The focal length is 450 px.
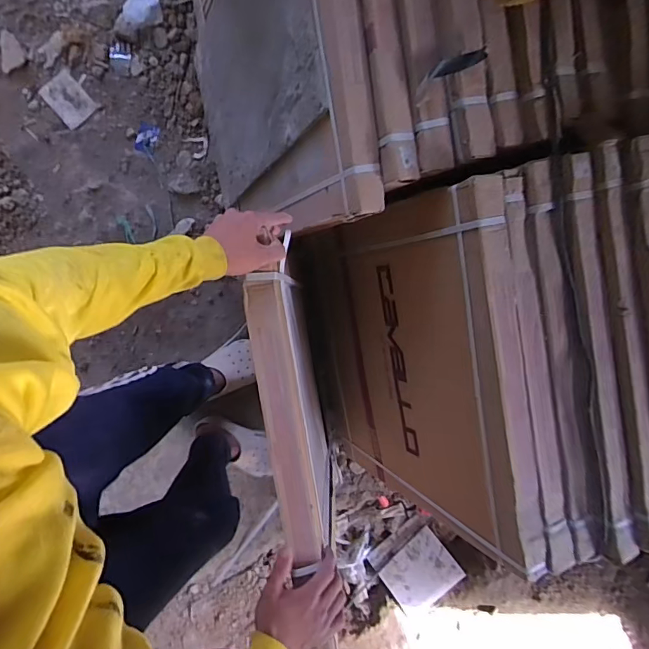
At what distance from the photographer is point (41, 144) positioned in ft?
3.733

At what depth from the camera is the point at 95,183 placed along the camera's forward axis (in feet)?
3.788

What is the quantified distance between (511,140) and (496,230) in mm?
130

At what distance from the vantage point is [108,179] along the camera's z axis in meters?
1.160

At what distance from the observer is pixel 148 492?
1.247 m

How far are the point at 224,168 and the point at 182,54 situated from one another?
32.5cm

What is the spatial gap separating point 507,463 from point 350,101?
1.900 ft

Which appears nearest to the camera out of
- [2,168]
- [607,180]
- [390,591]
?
[607,180]

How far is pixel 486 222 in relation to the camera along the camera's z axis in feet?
1.959

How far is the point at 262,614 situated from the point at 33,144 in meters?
1.205

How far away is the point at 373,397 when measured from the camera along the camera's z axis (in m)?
1.005

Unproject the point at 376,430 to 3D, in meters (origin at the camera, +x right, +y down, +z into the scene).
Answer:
(0.120, 0.243, 1.026)

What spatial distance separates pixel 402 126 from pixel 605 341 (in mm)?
424

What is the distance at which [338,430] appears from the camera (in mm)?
1222

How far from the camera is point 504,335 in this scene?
63.6cm

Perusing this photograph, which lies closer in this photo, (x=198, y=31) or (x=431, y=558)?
(x=198, y=31)

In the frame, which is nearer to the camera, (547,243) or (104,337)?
(547,243)

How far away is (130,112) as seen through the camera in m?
1.146

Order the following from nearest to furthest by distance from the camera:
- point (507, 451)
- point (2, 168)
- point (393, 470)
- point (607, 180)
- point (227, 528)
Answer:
1. point (607, 180)
2. point (507, 451)
3. point (227, 528)
4. point (393, 470)
5. point (2, 168)

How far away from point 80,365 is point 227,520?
0.686 metres

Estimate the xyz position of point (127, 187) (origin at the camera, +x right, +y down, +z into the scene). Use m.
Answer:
(-0.512, -0.355, 1.161)

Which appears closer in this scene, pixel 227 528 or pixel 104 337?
pixel 227 528

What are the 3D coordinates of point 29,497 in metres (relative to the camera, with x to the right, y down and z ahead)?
(-0.136, 0.080, 0.206)
